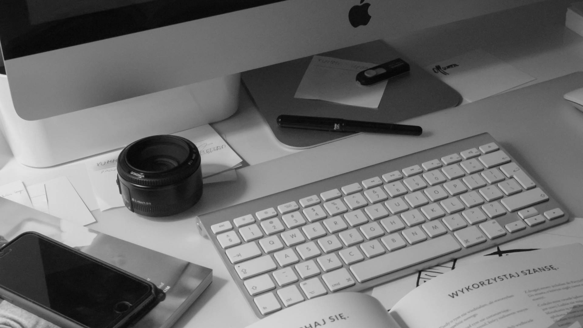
Which one's longer overall, the black pen or the lens focus ring? Tell me briefly.
The black pen comes out bigger.
how long the apple wireless keyboard in real life
Tell me briefly.
10.4 in.
What's the real length of the space bar key seen at (405, 258), longest dimension? Tell me briefly.
It's 3.3 in long.
What's the actual width across the camera lens? Tell me briefly.
2.7 in or so.
Width across the black pen, please. Tell me briefly.
The black pen: about 0.4 in.
Any idea how far the camera lens seen at (160, 175) is from the space bar key seen at (405, 258)? Tell me briefly.
approx 8.1 in
